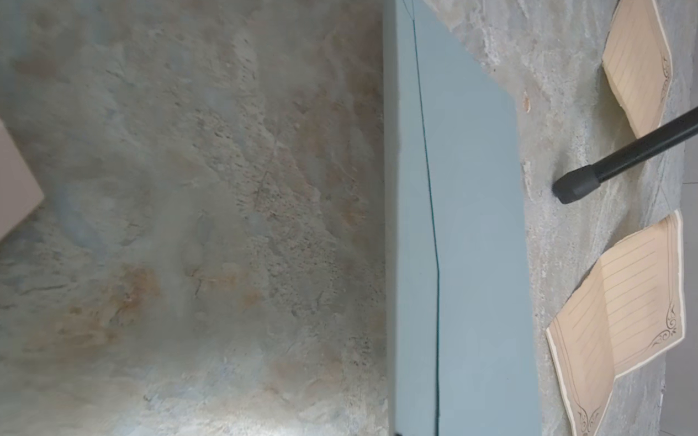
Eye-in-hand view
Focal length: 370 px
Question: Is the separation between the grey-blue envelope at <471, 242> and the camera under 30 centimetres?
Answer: Yep

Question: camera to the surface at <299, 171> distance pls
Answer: That's 14.1 centimetres.

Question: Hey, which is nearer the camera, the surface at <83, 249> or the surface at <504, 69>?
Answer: The surface at <83, 249>.

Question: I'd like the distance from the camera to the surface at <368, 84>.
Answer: Roughly 15.6 centimetres from the viewpoint.

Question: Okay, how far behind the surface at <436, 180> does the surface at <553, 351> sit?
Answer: About 7.9 centimetres further away.

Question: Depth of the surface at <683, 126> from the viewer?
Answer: Looks like 19.3 centimetres.

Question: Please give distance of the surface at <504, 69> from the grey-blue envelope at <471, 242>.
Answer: I get 9.6 centimetres.

